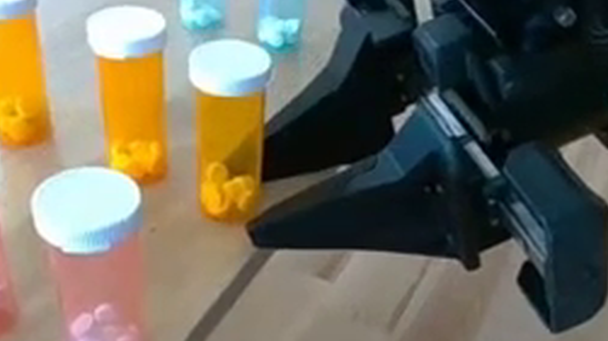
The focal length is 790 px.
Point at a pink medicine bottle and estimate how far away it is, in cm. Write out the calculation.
Location: (88, 211)
Opposite edges: (54, 277), (144, 273)
Apparent size = sqrt((144 - 54)^2 + (277 - 273)^2) = 90 px
True size: about 2.3 cm
Distance from the camera = focal length * true size / apparent size = 790 * 2.3 / 90 = 20.2 cm
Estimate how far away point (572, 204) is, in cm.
24.7
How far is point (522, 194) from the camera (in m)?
0.255
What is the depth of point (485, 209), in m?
0.273
